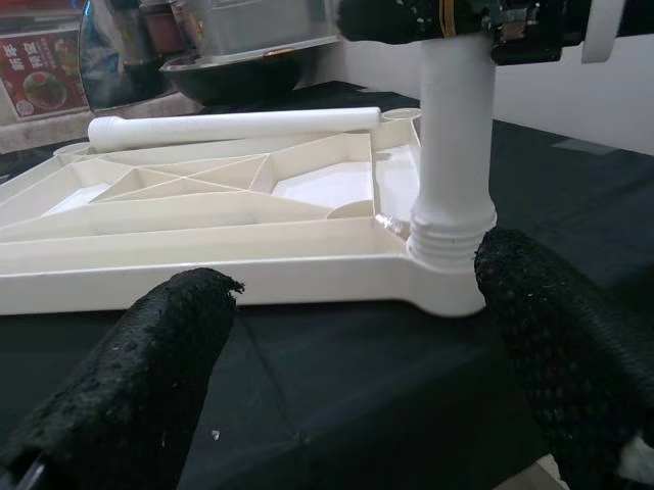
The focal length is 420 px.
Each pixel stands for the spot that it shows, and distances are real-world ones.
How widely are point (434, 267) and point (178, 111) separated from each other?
0.827 metres

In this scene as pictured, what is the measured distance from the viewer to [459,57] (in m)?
0.169

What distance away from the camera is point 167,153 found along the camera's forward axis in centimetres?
46.5

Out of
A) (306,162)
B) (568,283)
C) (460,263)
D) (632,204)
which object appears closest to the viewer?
(568,283)

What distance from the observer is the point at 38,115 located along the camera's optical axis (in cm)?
81.4

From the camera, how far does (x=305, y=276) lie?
24.1cm

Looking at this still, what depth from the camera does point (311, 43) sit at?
2.498ft

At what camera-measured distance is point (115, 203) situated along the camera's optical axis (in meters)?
0.327

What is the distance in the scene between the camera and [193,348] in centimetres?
7.7

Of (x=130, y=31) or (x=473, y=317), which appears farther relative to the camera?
(x=130, y=31)

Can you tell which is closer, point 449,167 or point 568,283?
point 568,283

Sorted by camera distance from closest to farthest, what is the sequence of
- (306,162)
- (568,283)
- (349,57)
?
(568,283)
(306,162)
(349,57)

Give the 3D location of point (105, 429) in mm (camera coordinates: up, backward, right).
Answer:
(-24, -54, -30)

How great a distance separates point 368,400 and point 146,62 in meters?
0.921

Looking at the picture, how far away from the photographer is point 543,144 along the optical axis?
0.446 m

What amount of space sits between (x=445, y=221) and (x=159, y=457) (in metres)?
0.173

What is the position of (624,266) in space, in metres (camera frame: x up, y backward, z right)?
(-0.013, -0.250, 0.177)

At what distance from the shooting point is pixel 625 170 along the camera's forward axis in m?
0.365

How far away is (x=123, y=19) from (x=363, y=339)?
913 millimetres

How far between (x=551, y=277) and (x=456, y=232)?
137 millimetres

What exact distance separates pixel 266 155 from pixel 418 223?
0.246 meters

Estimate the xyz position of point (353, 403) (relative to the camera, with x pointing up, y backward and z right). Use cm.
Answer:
(-7.3, -19.2, 1.0)

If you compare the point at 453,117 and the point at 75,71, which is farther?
the point at 75,71
